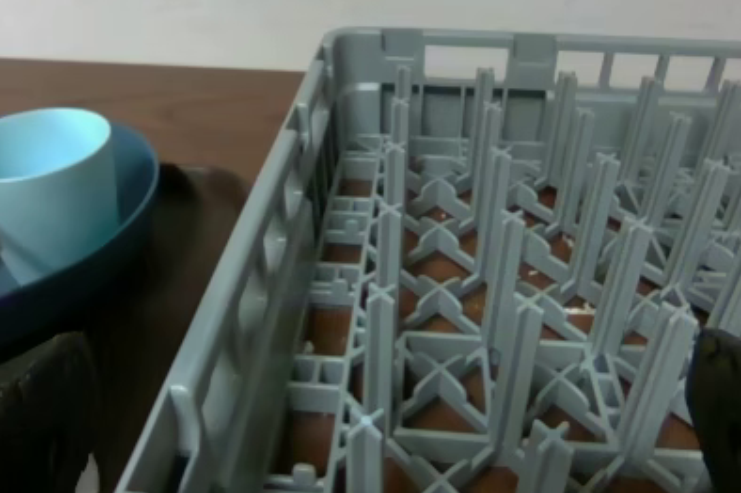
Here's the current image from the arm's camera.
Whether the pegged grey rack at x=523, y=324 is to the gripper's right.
Yes.
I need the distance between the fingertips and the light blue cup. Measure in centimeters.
24.6 cm.
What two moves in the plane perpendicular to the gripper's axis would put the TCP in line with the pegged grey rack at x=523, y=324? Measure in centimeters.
Right by 5.3 cm and down by 7.6 cm.
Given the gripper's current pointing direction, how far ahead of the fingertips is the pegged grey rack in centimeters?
10.6 cm.
